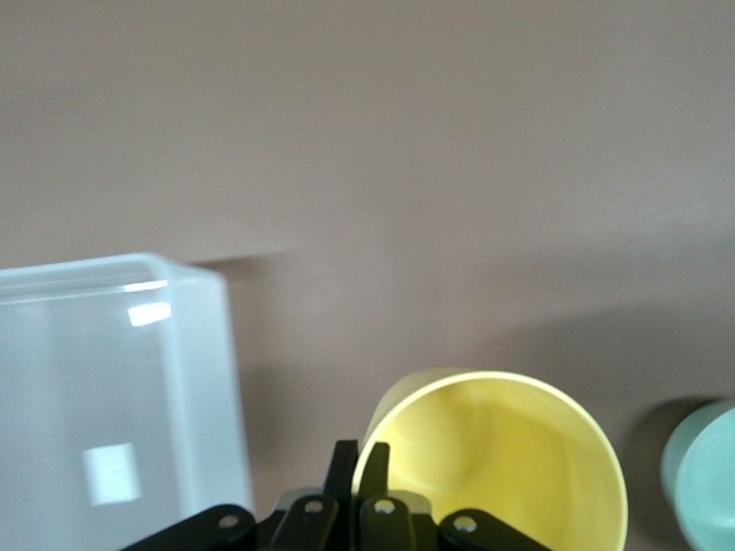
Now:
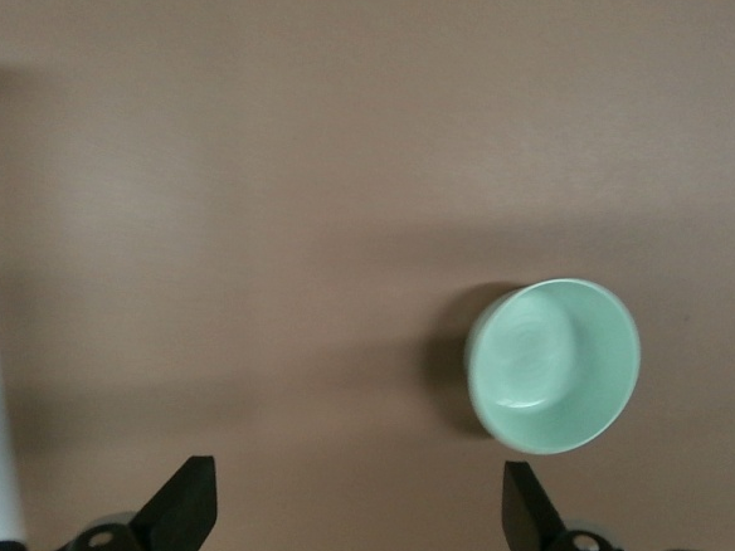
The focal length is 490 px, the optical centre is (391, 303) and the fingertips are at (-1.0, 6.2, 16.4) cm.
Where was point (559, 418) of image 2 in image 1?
out of view
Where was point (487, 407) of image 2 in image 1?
[692, 527]
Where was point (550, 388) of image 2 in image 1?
out of view
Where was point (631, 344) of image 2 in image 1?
out of view
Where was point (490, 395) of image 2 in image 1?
[693, 514]
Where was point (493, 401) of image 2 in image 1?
[697, 520]
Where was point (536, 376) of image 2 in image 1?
out of view
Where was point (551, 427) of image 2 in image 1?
out of view
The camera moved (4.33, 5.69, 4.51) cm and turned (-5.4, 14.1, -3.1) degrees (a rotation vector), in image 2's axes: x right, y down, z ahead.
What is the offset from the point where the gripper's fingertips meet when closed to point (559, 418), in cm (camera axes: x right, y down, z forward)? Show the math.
Match in image 1: out of view, so can't triangulate
Depth: about 35.7 cm
Right of the camera = (x - centre x) * depth / focal length = (559 - 391) * 35.7 / 490 = 12.2 cm
Down from the camera = (y - centre y) * depth / focal length = (418 - 303) * 35.7 / 490 = 8.4 cm
From the fingertips = (right, down, depth) - fingertips = (12.2, 8.4, 35.7) - (-1.0, 6.2, 16.4) = (13.2, 2.2, 19.3) cm
Would closing now pinch that exact spot? no
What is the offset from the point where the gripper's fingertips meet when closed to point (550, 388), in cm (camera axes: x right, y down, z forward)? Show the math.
Match in image 1: out of view, so can't triangulate
Depth: about 37.0 cm
Right of the camera = (x - centre x) * depth / focal length = (550 - 391) * 37.0 / 490 = 12.0 cm
Down from the camera = (y - centre y) * depth / focal length = (388 - 303) * 37.0 / 490 = 6.4 cm
From the fingertips = (right, down, depth) - fingertips = (12.0, 6.4, 37.0) - (-1.0, 6.2, 16.4) = (13.0, 0.2, 20.6) cm
Would closing now pinch that exact spot? no
